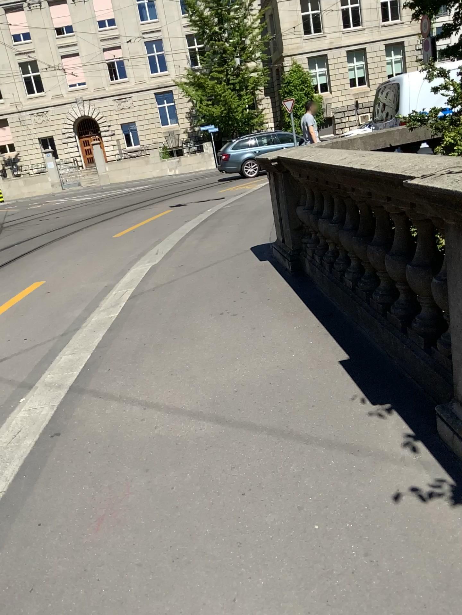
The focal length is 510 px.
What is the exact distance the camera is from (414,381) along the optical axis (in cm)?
247

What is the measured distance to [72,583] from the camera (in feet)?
5.77

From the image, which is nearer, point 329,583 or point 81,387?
point 329,583

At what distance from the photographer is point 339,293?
3.72 m

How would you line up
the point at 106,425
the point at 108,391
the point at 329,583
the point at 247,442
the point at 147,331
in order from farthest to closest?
the point at 147,331, the point at 108,391, the point at 106,425, the point at 247,442, the point at 329,583

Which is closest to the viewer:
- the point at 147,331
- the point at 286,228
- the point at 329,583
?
the point at 329,583

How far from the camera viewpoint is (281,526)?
1815 millimetres

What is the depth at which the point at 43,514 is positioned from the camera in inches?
84.5

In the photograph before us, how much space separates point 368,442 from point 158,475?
0.91 metres

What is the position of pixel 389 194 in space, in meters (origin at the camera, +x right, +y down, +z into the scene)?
(0.71, -0.50, 2.32)

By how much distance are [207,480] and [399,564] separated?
33.1 inches

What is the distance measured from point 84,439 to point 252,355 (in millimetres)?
1130

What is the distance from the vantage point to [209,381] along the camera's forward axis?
299 cm

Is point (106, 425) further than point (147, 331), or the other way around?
point (147, 331)

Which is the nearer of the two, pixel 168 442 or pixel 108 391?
pixel 168 442

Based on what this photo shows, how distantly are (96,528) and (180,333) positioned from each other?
1.93 m

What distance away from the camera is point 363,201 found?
112 inches

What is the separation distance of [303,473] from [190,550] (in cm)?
54

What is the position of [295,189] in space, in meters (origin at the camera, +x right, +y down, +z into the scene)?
(0.56, -1.02, 4.51)

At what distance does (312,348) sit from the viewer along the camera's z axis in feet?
10.3

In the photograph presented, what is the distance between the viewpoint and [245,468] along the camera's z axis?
216cm

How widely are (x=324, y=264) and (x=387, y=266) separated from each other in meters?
1.35

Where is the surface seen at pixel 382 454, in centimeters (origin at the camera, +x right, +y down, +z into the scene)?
(61, 60, 208)
